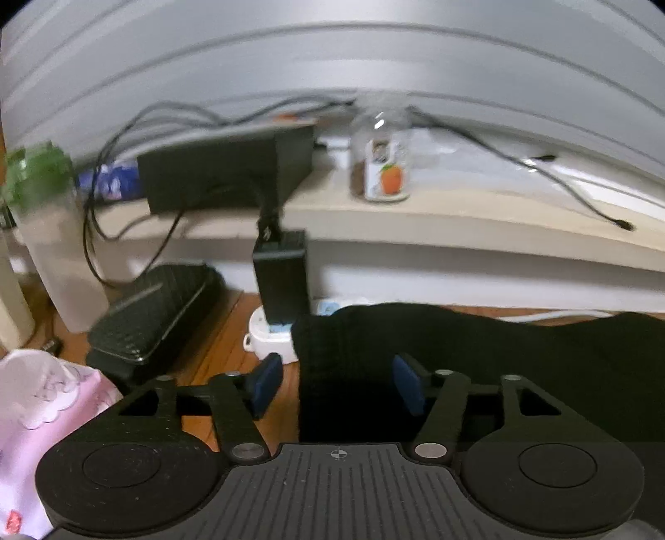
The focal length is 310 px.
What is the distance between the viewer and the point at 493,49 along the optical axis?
0.229 m

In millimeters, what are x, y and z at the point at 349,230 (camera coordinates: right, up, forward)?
(6, 42, 241)

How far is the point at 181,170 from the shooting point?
21.2 centimetres

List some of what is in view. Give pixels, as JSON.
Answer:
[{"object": "black garment", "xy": [478, 365]}]

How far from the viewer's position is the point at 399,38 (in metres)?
0.240

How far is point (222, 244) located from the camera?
305mm

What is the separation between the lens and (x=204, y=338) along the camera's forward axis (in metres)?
0.273

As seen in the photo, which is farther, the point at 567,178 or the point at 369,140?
the point at 567,178

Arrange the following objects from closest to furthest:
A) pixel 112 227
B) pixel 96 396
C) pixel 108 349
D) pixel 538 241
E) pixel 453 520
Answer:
pixel 453 520 → pixel 96 396 → pixel 108 349 → pixel 538 241 → pixel 112 227

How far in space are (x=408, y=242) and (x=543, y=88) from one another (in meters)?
0.247

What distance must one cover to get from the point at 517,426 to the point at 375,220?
191 mm

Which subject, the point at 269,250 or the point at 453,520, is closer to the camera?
the point at 453,520

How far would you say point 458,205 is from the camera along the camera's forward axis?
0.242 m

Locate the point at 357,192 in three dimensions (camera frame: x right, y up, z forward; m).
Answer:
(0.012, 0.073, 0.242)

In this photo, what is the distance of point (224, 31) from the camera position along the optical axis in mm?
245

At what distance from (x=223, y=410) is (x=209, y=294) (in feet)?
0.736

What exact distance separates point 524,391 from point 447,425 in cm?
3.4

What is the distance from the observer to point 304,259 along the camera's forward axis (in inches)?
8.52
